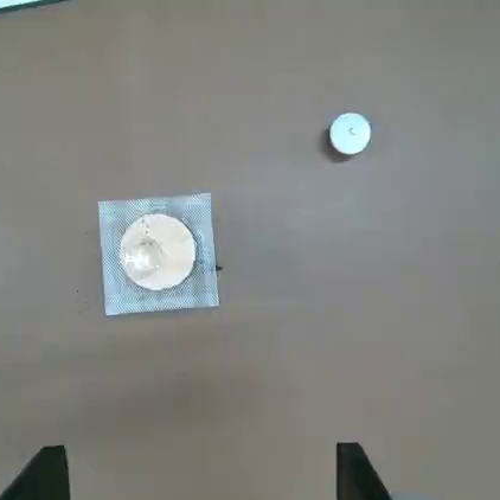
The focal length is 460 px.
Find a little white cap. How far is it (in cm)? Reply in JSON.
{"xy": [350, 129], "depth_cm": 58.7}
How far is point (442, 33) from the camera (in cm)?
61.0
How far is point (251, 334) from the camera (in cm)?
63.8
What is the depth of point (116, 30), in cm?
61.7
